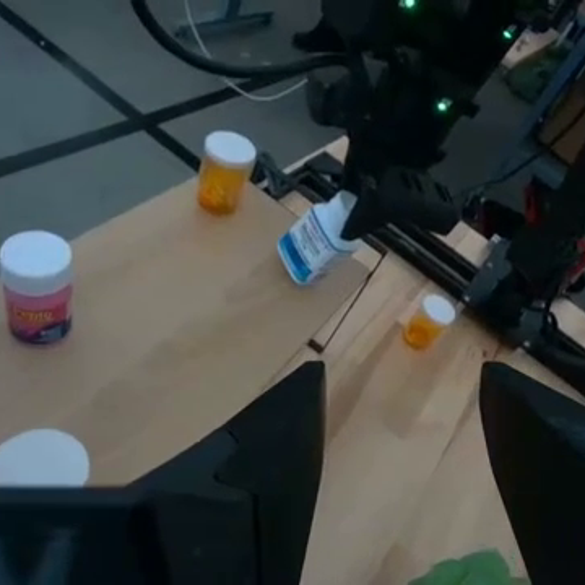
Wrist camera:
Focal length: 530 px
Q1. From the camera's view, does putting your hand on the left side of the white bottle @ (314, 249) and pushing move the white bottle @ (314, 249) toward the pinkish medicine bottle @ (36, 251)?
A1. no

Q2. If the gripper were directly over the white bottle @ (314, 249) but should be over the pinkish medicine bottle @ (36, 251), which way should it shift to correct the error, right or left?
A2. left

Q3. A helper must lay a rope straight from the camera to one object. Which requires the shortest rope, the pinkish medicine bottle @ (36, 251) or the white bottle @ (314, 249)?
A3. the pinkish medicine bottle

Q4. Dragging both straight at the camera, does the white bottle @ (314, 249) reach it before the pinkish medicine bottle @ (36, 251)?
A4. no

